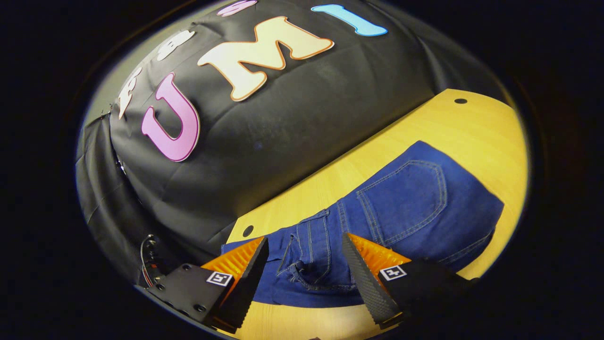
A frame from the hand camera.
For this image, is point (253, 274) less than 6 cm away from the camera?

No.

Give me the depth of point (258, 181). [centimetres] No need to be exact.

51 cm.

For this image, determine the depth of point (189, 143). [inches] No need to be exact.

15 in.

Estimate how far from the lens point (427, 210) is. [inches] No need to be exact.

5 in.

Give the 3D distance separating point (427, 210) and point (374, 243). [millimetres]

86 mm.

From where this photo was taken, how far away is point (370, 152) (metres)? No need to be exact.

0.41 m.

